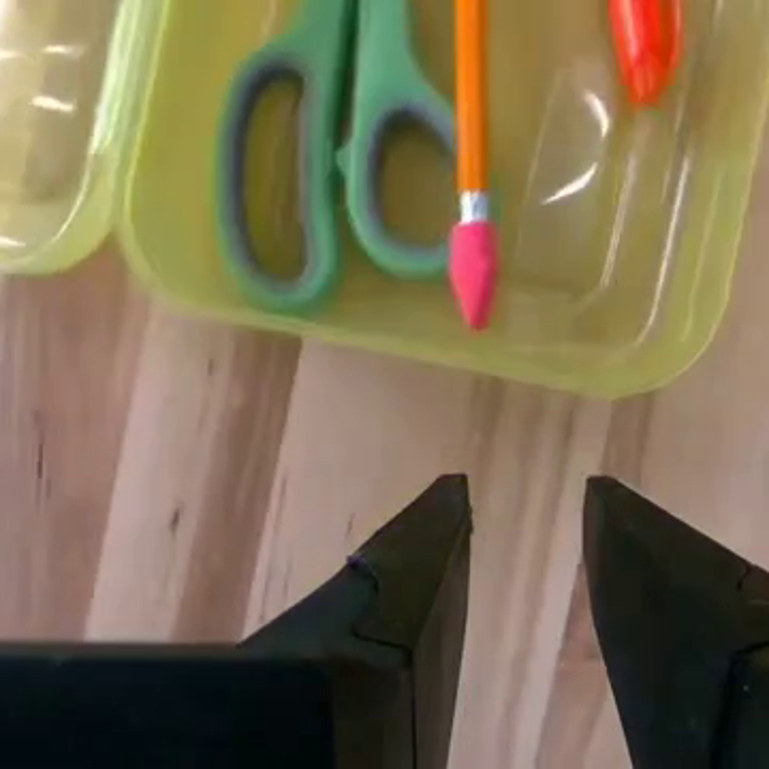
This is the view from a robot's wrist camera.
The case near column 684, row 255 is positioned to the gripper's right.
The forward offset of the case near column 684, row 255 from the gripper's fingertips along the gripper's pointing direction is 9.4 cm.
